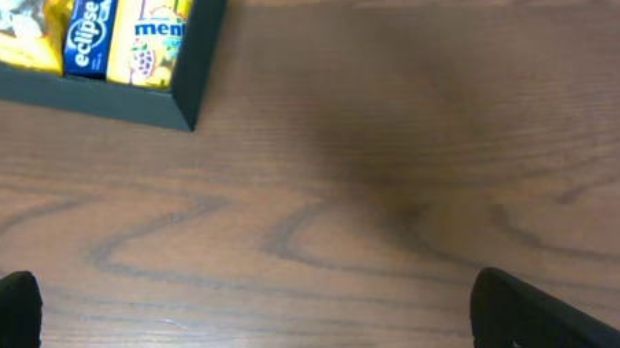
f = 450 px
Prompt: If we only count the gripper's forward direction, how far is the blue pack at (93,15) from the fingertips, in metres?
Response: 0.285 m

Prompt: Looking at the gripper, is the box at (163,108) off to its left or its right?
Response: left

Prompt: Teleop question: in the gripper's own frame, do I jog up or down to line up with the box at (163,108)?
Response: down

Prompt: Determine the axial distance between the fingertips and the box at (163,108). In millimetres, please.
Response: 241 mm

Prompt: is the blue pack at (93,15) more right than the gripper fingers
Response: nope

